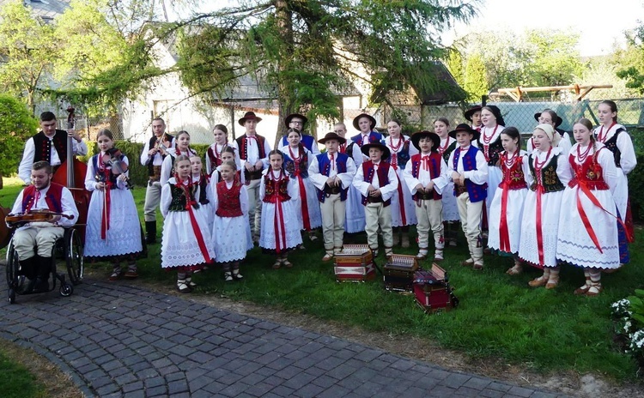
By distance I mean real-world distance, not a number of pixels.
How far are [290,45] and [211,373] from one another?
674 centimetres

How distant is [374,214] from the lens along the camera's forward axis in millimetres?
7348

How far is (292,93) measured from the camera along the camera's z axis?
30.1 ft

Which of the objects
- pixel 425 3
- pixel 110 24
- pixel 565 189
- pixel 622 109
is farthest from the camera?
pixel 110 24

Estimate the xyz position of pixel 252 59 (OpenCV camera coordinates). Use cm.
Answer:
(-116, -235, 920)

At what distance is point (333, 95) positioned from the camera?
898 centimetres

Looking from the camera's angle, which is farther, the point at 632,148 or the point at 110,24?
the point at 110,24

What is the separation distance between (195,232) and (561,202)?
414 centimetres

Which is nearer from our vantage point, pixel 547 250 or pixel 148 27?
pixel 547 250

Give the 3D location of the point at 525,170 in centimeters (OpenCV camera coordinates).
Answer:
(233, -33, 623)

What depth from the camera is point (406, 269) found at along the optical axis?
19.9 feet

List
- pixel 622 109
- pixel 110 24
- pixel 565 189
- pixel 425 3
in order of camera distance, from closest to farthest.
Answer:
pixel 565 189 → pixel 425 3 → pixel 622 109 → pixel 110 24

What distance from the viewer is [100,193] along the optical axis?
23.4 ft

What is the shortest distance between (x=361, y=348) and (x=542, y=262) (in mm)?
2456

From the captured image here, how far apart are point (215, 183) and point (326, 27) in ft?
14.1

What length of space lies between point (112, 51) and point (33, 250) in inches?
682

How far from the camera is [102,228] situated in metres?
7.08

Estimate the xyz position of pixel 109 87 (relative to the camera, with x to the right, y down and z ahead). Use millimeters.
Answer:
(-3830, -2004, 9852)

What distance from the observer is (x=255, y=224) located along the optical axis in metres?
8.67

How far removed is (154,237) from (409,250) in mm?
4161

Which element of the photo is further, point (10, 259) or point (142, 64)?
point (142, 64)

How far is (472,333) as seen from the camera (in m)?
4.95

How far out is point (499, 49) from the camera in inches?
2014
